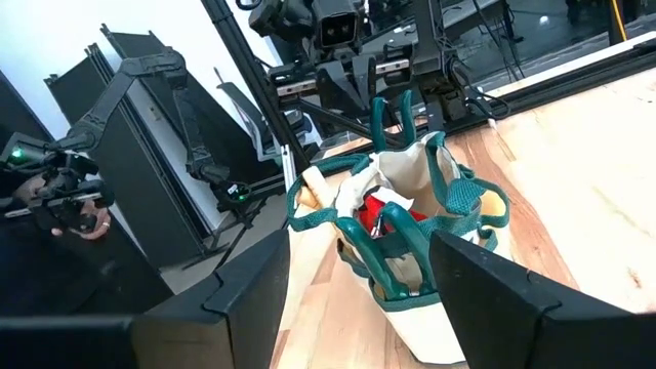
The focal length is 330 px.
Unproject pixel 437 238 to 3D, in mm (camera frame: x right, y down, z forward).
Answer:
(31, 16, 100)

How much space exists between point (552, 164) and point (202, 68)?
318.4cm

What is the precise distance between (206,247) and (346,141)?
2304 millimetres

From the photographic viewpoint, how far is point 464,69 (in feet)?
2.065

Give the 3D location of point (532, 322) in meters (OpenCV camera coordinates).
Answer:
(0.036, 0.025, 0.060)

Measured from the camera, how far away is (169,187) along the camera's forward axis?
8.493 feet

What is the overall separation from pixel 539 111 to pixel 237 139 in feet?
8.835

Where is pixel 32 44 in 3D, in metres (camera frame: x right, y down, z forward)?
(-2.219, -1.024, 2.417)

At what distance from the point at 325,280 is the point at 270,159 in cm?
240.7

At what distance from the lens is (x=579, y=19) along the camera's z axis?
3.178 meters

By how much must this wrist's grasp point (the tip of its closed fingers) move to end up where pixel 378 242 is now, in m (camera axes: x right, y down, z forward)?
(0.017, 0.018, 0.101)

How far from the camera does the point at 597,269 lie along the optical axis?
299 millimetres

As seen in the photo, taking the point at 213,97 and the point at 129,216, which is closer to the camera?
the point at 129,216

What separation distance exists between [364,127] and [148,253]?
2.654 m

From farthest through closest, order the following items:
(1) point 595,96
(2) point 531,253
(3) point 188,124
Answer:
(3) point 188,124
(1) point 595,96
(2) point 531,253

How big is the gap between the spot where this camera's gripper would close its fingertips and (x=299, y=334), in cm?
32.4

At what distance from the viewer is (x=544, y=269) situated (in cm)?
32.2

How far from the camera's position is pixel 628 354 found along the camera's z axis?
43 millimetres

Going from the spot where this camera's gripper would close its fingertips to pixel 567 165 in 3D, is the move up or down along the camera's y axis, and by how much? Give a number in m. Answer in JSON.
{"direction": "up", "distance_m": 0.044}

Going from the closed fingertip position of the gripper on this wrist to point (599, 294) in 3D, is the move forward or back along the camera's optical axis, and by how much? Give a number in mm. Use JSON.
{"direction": "forward", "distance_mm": 170}

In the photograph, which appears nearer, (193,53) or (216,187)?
(216,187)

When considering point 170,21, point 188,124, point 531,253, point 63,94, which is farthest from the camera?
point 170,21

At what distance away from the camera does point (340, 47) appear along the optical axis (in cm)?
39.4

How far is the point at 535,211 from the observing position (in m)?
0.391

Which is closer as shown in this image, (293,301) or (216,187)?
(293,301)

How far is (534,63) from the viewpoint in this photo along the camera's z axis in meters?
3.256

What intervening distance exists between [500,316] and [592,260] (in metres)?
0.316
